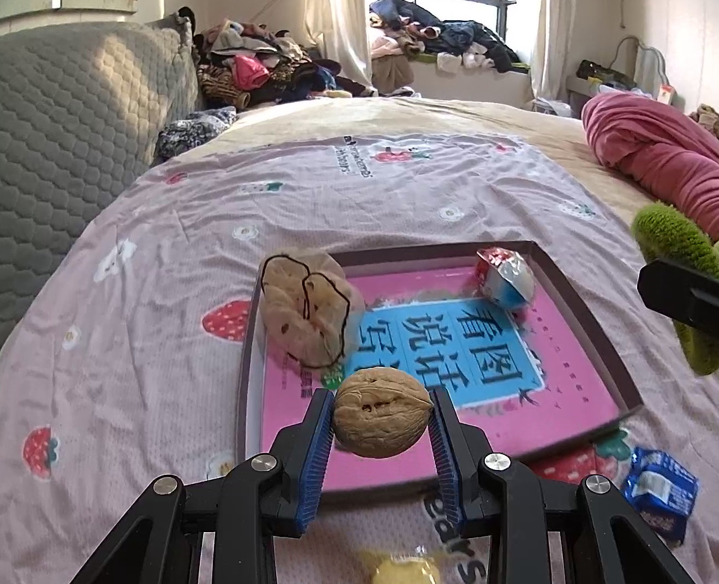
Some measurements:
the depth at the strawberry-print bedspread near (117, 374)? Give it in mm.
262 millimetres.
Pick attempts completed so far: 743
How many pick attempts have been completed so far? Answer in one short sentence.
So far, 743 pick attempts have been completed.
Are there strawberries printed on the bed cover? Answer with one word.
Yes
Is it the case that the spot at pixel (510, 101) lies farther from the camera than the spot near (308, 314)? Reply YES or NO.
YES.
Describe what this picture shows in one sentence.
A black gripper holds a walnut over a pink tray with Chinese writing on a bed, with piles of clothes in the background.
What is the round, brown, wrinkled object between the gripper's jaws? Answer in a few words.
A walnut
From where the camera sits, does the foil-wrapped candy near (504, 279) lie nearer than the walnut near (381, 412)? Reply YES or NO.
NO.
